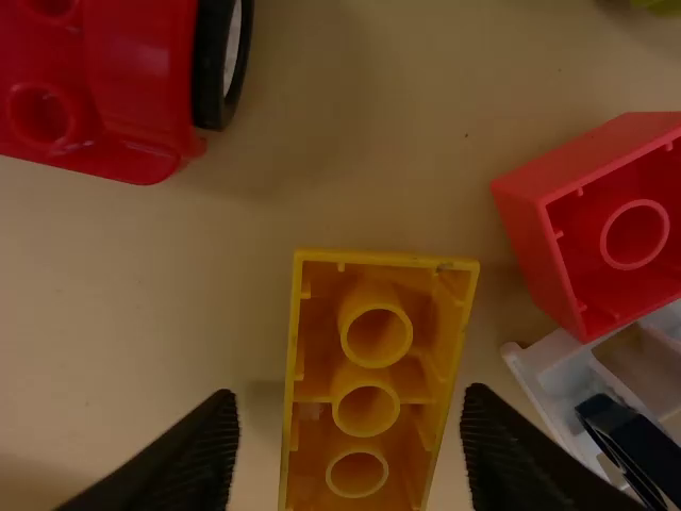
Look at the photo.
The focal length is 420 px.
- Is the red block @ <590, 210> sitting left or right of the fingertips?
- right
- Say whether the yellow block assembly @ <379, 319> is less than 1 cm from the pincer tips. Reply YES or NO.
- NO
